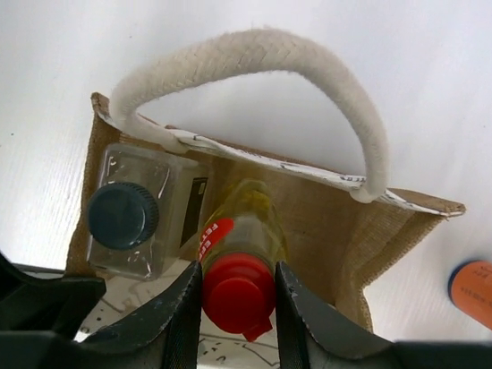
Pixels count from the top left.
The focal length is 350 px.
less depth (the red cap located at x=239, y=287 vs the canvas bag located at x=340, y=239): the red cap
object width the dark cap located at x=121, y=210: 4 cm
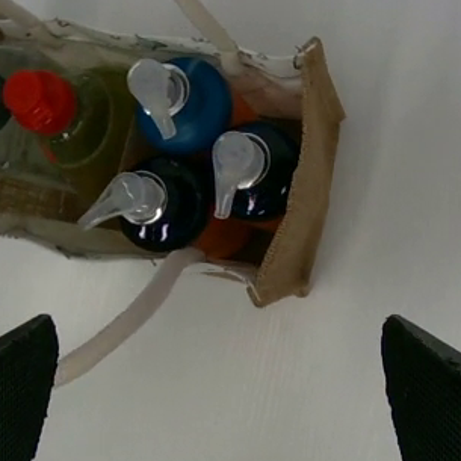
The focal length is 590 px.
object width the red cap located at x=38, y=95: 3 cm
